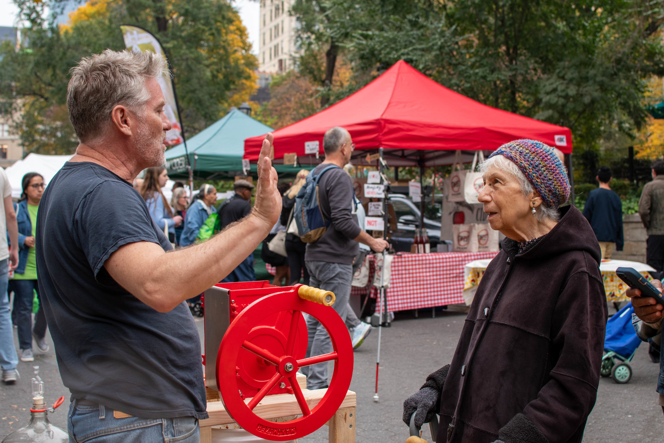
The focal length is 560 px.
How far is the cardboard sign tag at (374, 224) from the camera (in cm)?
613.3
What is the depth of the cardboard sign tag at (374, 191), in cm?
625.4
